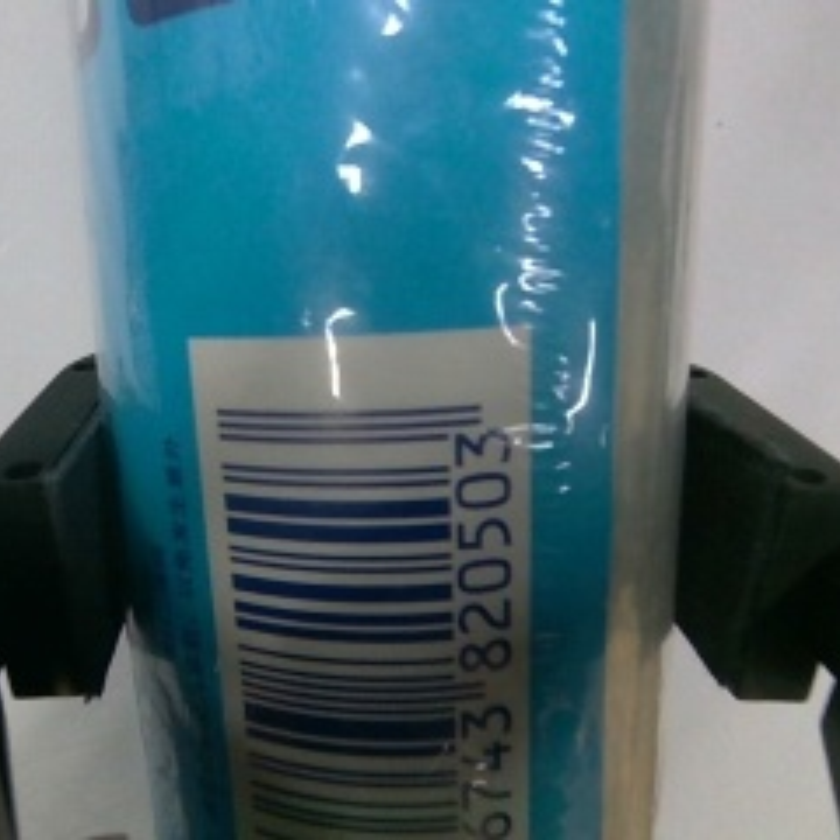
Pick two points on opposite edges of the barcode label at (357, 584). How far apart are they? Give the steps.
Real size ~ 2.9 cm
Endpoints: (215, 584), (526, 584)
Apparent size = 526 - 215 = 311 px
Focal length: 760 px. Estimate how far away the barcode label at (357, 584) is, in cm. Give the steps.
Depth = focal length * real size / apparent size = 760 * 2.9 / 311 = 7.1 cm
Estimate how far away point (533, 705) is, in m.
0.073
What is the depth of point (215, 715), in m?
0.077
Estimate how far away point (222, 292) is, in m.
0.066
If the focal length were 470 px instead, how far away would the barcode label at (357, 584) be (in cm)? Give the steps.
Depth = focal length * real size / apparent size = 470 * 2.9 / 311 = 4.4 cm
